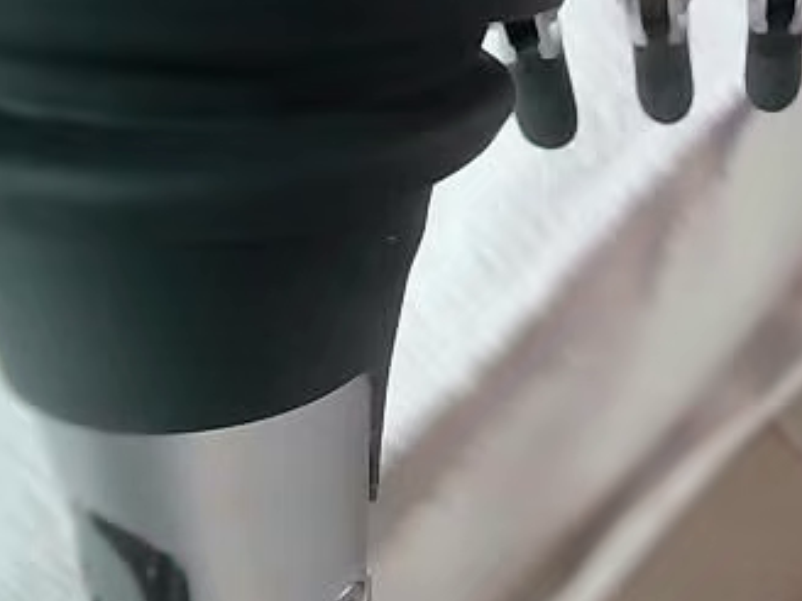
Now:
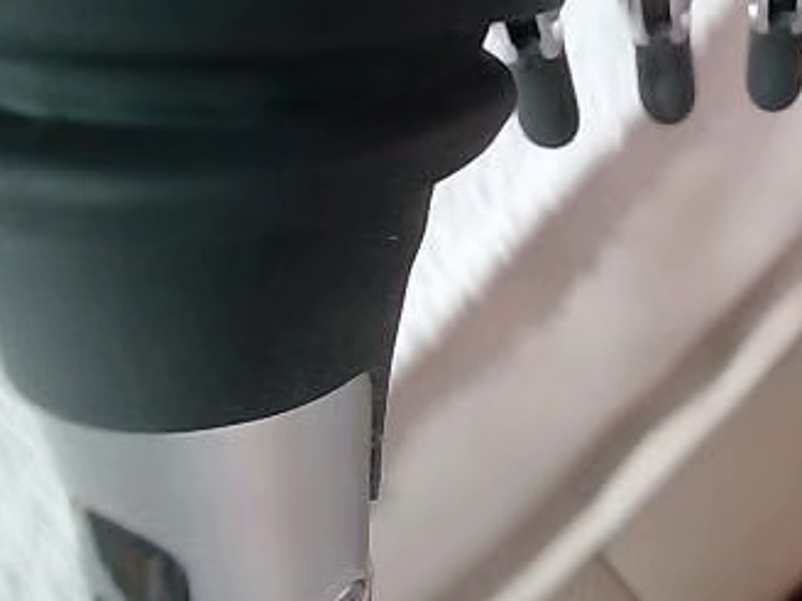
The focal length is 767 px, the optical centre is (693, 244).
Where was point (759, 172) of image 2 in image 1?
[609, 394]
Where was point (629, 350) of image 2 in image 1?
[471, 572]
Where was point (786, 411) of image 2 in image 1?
out of view
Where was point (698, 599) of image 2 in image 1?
out of view
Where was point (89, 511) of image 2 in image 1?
on the gripper
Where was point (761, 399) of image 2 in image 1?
out of view
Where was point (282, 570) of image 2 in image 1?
on the gripper
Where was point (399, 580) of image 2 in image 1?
out of view
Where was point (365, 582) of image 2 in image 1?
on the gripper
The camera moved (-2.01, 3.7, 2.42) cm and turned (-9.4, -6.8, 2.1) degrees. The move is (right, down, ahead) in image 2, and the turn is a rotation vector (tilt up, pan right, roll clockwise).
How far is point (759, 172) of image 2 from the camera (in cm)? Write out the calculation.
Same point in image 1: (609, 394)
Lens distortion: small
With the camera's turn undone = (609, 394) rotated by (9.4, 6.8, -2.1) degrees = (704, 267)
Disparity in y = 267 - 172 = 95 px
Pixels from centre = 267 - 244 = 23 px
Depth = (focal length * move down - pixels from centre * move ahead) / disparity = (767 * 3.7 - 23 * 2.42) / 95 = (2837.9 - 55.66) / 95 = 2782.24 / 95 = 29.3 cm
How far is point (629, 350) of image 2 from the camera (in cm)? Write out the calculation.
Same point in image 1: (471, 572)
Lens distortion: small
With the camera's turn undone = (471, 572) rotated by (9.4, 6.8, -2.1) degrees = (585, 431)
Disparity in y = 431 - 350 = 81 px
Pixels from centre = 431 - 244 = 187 px
Depth = (focal length * move down - pixels from centre * move ahead) / disparity = (767 * 3.7 - 187 * 2.42) / 81 = (2837.9 - 452.54) / 81 = 2385.36 / 81 = 29.4 cm
